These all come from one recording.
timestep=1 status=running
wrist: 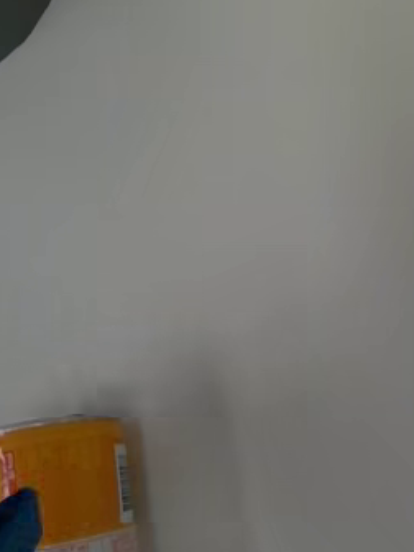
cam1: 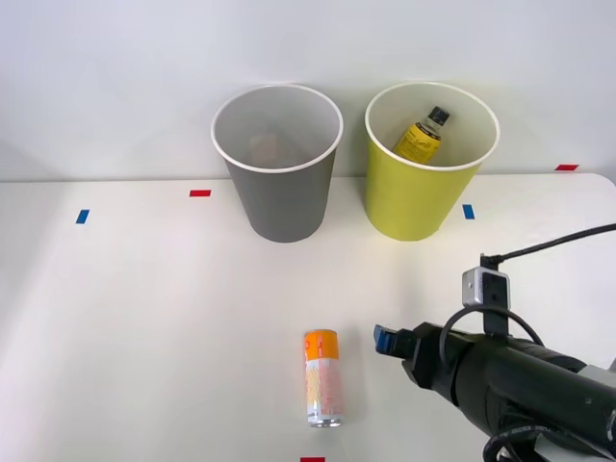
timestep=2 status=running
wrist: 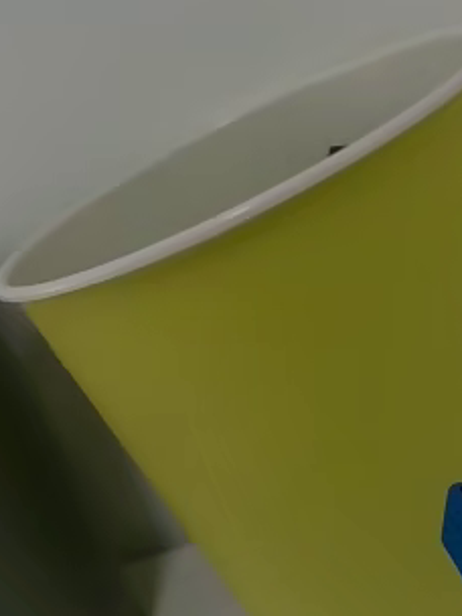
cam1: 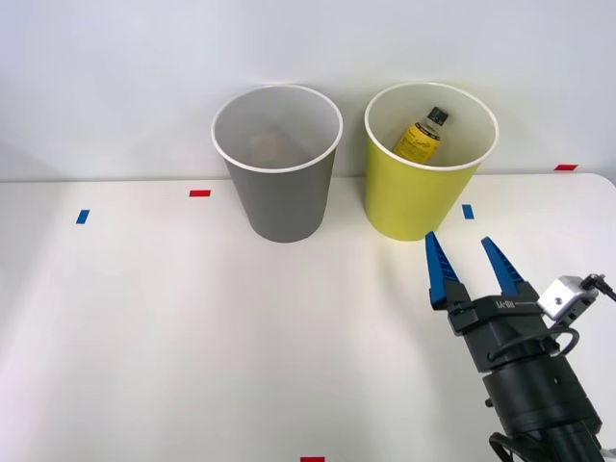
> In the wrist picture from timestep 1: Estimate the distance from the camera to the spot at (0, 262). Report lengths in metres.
0.333
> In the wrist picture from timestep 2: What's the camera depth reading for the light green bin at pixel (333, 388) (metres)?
0.246
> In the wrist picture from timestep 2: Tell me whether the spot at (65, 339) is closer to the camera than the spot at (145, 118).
yep
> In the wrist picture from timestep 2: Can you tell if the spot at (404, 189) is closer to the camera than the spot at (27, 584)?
yep
